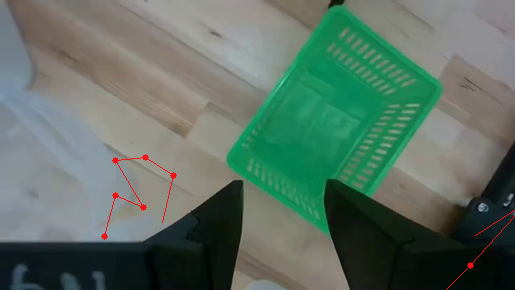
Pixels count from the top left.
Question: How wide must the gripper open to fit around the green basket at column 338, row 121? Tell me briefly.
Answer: The green basket at column 338, row 121 is roughly 0.113m across.

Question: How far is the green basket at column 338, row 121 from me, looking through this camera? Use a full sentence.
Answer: Judging by eye, the green basket at column 338, row 121 is 0.265m from the camera.

